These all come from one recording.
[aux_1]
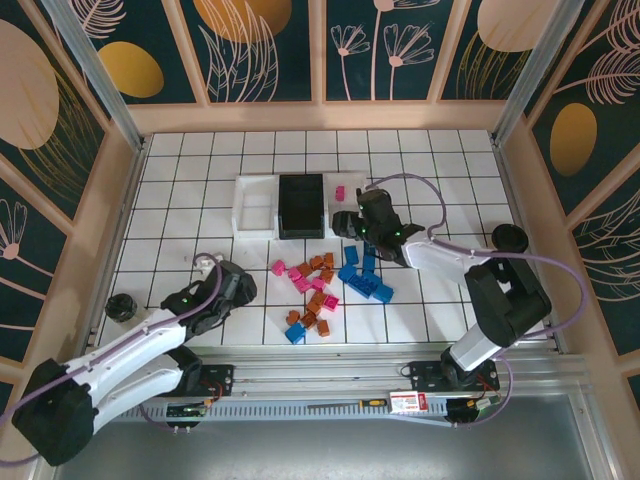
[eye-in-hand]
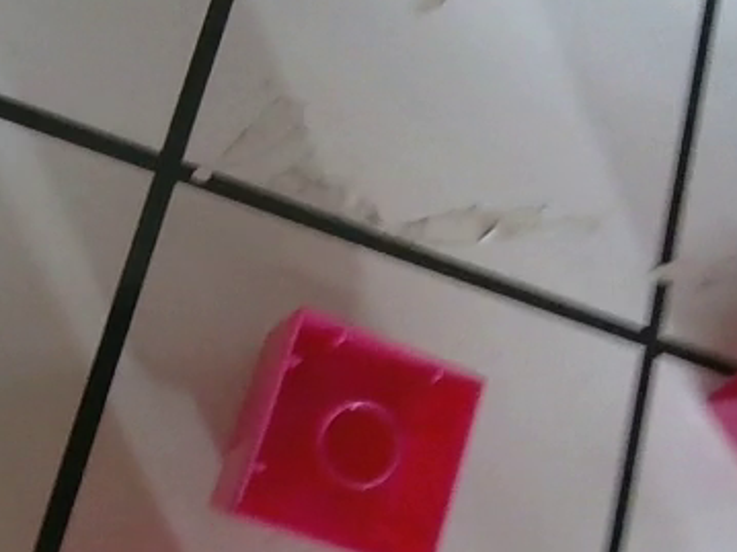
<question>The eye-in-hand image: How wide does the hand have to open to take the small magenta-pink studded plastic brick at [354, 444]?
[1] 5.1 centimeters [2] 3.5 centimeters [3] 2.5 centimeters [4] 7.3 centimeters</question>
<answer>2</answer>
